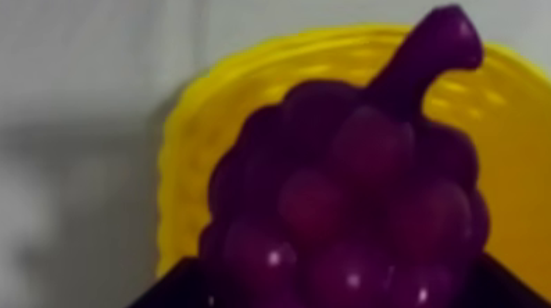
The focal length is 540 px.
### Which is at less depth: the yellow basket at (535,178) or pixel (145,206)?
The yellow basket at (535,178) is in front.

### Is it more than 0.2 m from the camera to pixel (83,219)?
Yes

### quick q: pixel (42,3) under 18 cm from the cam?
No

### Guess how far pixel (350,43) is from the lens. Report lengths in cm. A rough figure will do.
Close to 24 cm.

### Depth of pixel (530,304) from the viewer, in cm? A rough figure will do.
The camera is 9 cm from pixel (530,304).

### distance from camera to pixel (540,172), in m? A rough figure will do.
Close to 0.25 m.

